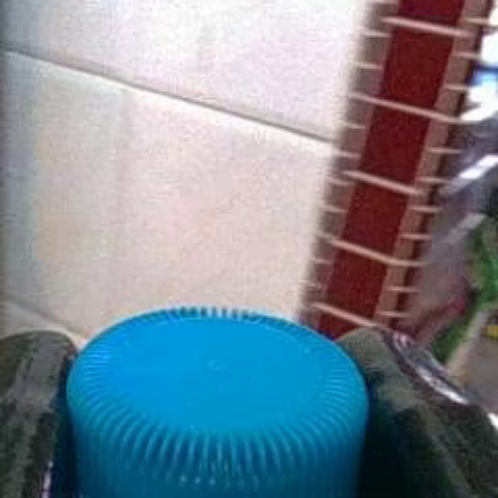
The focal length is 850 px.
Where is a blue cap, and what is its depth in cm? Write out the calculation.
Location: (218, 420)
Endpoints: (75, 448), (360, 448)
Span in pixels = 360 - 75 = 285 px
Physical span ≈ 2.6 cm
Distance from the camera = focal length * physical span / span in pixels = 850 * 2.6 / 285 = 7.8 cm
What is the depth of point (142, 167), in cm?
64.9
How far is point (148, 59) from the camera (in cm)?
61.4
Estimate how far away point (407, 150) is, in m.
0.514
